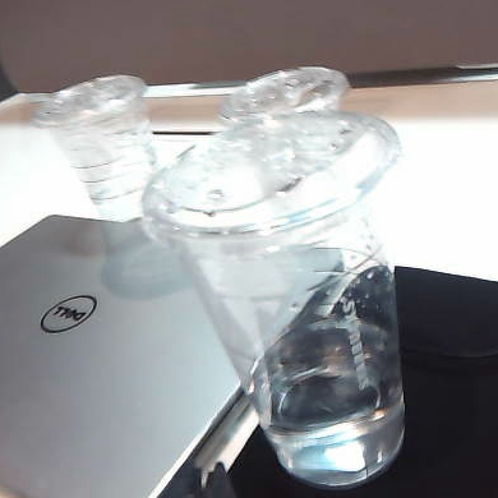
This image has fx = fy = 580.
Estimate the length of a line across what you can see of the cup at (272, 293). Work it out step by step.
Actual span ≈ 14.5 cm
Edge pixels: (270, 120), (275, 448)
Apparent span = √((275 - 270)² + (448 - 120)²) = 328 px
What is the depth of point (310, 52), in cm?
71.6
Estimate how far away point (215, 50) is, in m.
0.789
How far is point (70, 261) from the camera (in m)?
0.480
